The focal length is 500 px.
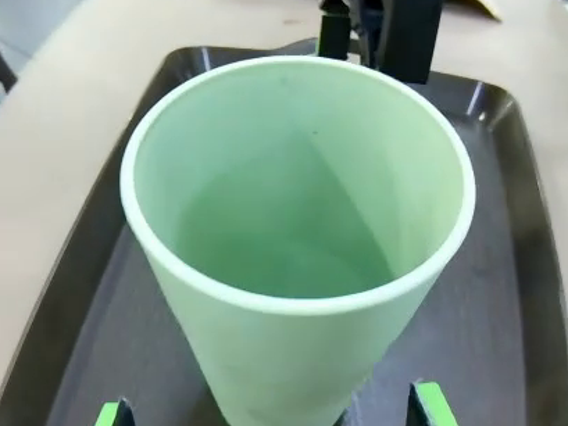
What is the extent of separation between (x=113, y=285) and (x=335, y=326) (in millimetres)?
211

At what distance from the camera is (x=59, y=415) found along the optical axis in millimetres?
229

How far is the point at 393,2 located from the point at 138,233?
17.9cm

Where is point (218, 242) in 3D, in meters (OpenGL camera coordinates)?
(-0.024, -0.011, -0.182)

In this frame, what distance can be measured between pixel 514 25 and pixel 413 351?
0.435 meters

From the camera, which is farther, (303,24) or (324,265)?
(303,24)

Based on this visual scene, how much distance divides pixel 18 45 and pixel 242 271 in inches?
93.70

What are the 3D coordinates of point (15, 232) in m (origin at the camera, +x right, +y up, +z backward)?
(-0.178, -0.012, -0.305)

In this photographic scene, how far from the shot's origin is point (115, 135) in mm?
368

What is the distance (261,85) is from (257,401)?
0.099 metres

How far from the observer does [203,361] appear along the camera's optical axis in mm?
152

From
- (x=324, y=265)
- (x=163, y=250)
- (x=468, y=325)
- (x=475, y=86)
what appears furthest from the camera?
(x=475, y=86)

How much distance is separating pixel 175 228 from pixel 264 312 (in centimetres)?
6.3

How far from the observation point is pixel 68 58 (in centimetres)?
44.0

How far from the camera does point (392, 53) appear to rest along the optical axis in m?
0.242

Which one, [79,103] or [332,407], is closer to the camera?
[332,407]

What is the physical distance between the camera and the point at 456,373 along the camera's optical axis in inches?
9.94

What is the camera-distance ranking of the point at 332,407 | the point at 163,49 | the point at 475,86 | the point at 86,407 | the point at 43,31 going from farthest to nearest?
1. the point at 43,31
2. the point at 163,49
3. the point at 475,86
4. the point at 86,407
5. the point at 332,407

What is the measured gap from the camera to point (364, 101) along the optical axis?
0.495 ft

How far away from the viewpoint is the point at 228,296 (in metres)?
0.097

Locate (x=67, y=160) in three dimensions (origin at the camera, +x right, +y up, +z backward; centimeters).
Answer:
(-16.0, 4.1, -35.1)

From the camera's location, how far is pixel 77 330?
258mm

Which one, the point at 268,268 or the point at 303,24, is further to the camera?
the point at 303,24
